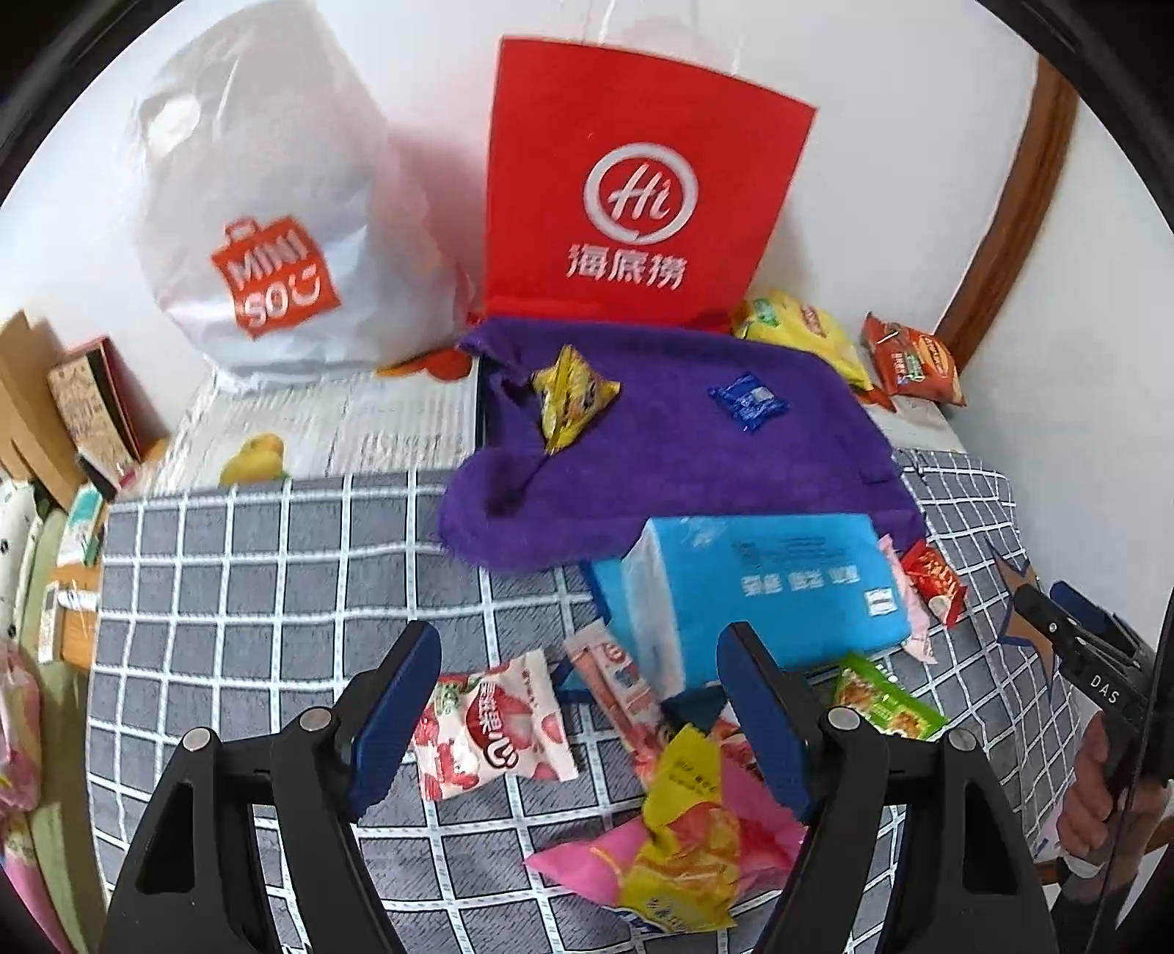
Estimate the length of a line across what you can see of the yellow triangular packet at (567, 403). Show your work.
Physical size ≈ 5.3 cm
Opposite edges: (535, 372), (589, 425)
Size in the image = sqrt((589 - 535)^2 + (425 - 372)^2) = 76 px
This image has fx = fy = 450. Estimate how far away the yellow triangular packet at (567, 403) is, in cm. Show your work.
Depth = focal length * physical size / size in the image = 450 * 5.3 / 76 = 31.4 cm
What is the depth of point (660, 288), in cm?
34.1
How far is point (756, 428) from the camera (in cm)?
35.5
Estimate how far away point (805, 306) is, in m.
0.438
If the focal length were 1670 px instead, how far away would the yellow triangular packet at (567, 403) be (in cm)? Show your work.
Depth = focal length * physical size / size in the image = 1670 * 5.3 / 76 = 116.5 cm
